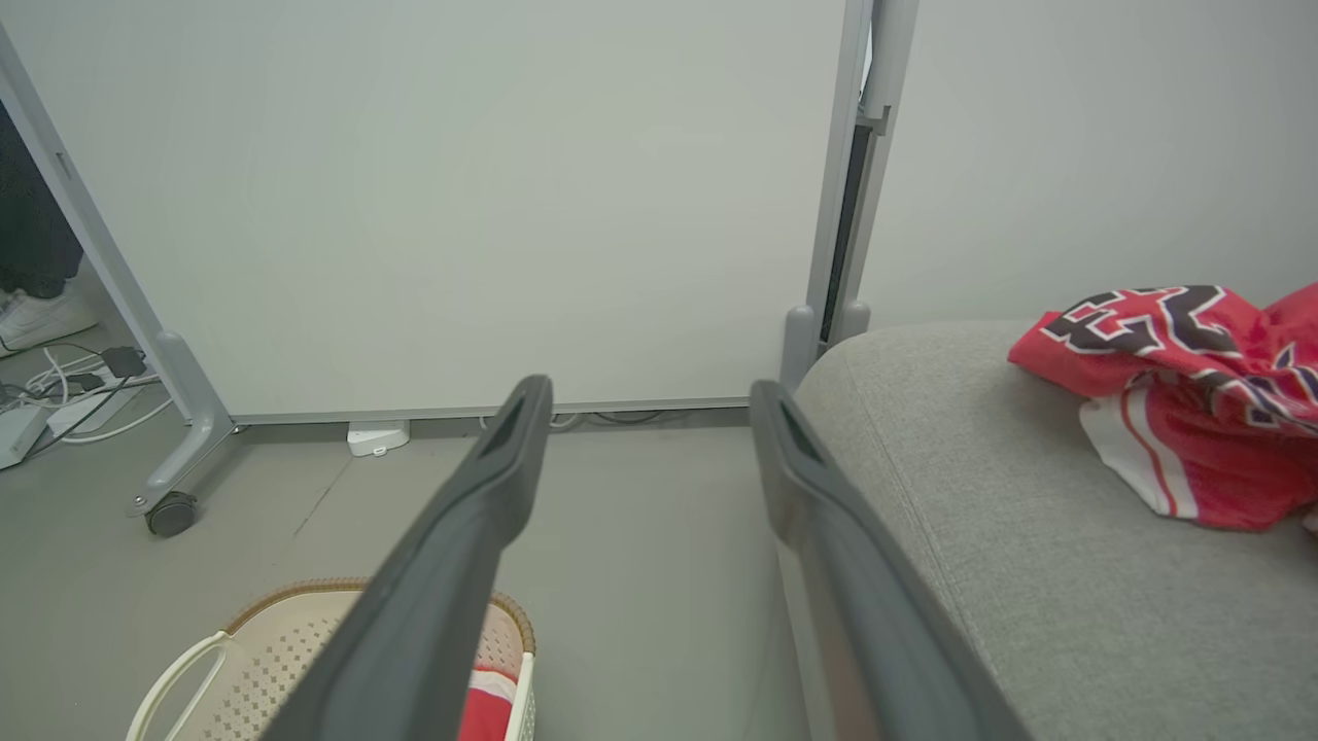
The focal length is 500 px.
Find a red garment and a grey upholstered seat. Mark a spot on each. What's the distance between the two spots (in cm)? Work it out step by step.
Red garment: at (1191, 366), depth ≈ 21.8 cm
Grey upholstered seat: at (1137, 615), depth ≈ 21.0 cm
Gap in the image plane ≈ 11.5 cm
Depth gap = 21.8 - 21.0 = 0.8 cm
Total distance = √(gap in the image plane² + depth gap²) = √(11.5² + 0.8²) = 11.5 cm
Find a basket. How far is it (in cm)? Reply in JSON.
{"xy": [268, 644], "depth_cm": 45.8}
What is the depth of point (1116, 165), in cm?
61.4
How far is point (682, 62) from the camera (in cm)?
55.1
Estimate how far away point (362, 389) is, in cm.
79.1
